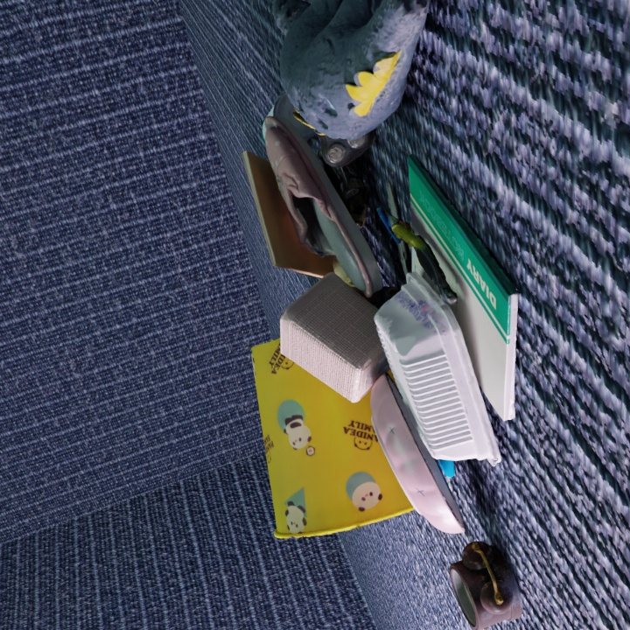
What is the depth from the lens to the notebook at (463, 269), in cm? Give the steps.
Edge pixels: (407, 157), (515, 413)
Real size across the line of sight ≈ 24.6 cm
Apparent size = √((515 - 407)² + (413 - 157)²) = 278 px
Focal length ≈ 800 px
Distance = focal length × real size / apparent size = 800 × 24.6 / 278 = 70.8 cm
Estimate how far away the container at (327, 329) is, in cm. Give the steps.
Edge pixels: (293, 302), (384, 372)
Real size across the line of sight ≈ 13.0 cm
Apparent size = √((384 - 293)² + (372 - 302)²) = 115 px
Distance = focal length × real size / apparent size = 800 × 13.0 / 115 = 90.4 cm
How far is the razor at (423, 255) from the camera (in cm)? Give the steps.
Edge pixels: (379, 207), (454, 303)
Real size across the line of sight ≈ 11.0 cm
Apparent size = √((454 - 379)² + (303 - 207)²) = 122 px
Distance = focal length × real size / apparent size = 800 × 11.0 / 122 = 72.1 cm
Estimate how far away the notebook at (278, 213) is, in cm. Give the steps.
Edge pixels: (243, 153), (324, 276)
Real size across the line of sight ≈ 19.0 cm
Apparent size = √((324 - 243)² + (276 - 153)²) = 147 px
Distance = focal length × real size / apparent size = 800 × 19.0 / 147 = 103.4 cm
